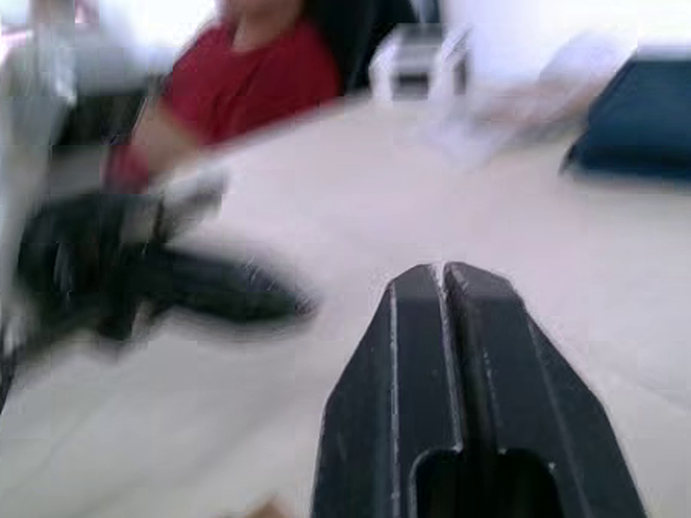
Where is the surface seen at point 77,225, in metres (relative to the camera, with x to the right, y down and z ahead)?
(-0.098, -0.012, 0.226)

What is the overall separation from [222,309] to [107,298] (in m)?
0.047

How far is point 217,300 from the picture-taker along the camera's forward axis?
221 mm

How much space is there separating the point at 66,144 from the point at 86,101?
2.0cm

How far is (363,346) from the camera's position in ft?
0.249

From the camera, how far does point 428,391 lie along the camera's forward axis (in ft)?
0.209

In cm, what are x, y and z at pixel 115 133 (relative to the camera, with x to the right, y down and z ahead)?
(-8.6, -4.7, 23.1)

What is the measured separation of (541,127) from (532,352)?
0.579 meters

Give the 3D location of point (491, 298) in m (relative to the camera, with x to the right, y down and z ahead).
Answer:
(0.019, 0.005, 0.077)

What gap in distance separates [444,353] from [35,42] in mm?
195

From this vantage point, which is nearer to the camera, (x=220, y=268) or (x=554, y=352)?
(x=554, y=352)

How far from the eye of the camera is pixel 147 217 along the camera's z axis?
0.243 meters

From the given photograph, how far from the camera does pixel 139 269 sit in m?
0.230

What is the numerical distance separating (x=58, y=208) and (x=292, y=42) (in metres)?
0.864

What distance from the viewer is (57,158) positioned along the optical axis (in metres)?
0.223

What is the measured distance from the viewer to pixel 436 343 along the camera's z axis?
0.230 feet

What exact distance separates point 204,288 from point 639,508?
0.184 meters

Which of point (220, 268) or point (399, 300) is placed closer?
point (399, 300)

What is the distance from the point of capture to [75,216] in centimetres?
22.9

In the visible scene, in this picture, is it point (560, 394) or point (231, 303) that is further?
point (231, 303)

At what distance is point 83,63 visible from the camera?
0.681 ft
